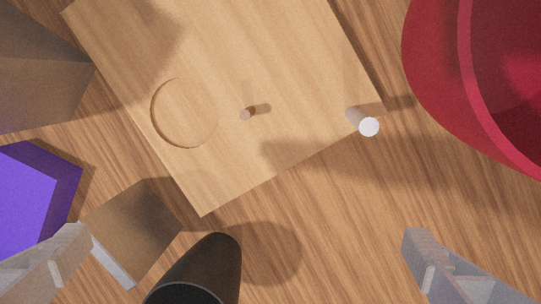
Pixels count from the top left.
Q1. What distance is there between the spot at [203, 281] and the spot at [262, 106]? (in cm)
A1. 10.4

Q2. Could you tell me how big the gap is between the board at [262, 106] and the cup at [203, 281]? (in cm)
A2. 1.5

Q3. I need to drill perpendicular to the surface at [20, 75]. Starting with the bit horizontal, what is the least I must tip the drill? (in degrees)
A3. 0

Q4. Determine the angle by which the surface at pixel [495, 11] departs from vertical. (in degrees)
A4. 90

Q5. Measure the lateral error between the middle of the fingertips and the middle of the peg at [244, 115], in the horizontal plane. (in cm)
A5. 3.4

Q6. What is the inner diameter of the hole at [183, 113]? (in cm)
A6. 4.5

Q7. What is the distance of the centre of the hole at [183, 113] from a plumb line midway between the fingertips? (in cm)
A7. 6.3

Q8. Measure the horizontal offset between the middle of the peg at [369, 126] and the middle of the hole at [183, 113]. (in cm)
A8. 10.3

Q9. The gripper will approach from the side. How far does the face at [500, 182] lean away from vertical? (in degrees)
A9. 90

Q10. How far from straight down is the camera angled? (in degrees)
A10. 15

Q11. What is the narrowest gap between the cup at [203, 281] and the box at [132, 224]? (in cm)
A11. 0.7

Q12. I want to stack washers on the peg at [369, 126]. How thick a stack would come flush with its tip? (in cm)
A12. 5.1

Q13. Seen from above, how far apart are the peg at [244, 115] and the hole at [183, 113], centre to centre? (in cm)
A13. 4.2

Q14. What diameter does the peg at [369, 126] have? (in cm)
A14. 0.9

